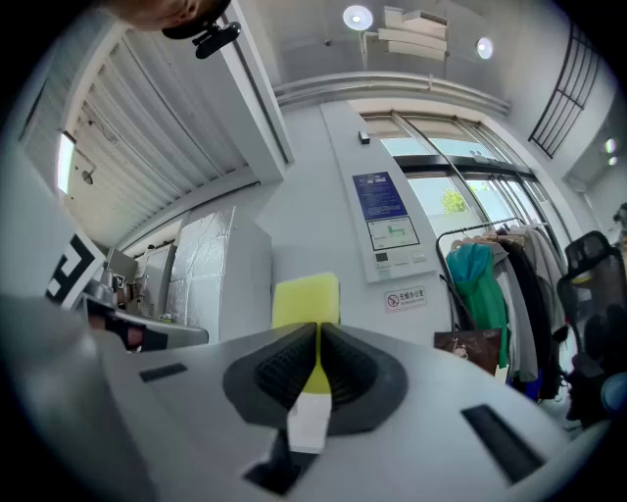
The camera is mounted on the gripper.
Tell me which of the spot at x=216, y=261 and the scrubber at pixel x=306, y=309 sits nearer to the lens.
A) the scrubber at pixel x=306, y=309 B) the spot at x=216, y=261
A)

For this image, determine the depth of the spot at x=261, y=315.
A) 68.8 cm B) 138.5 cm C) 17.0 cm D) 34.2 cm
A)

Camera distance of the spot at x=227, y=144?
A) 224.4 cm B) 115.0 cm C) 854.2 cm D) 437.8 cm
B)

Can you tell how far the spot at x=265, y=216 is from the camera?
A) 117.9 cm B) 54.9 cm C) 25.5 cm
A)

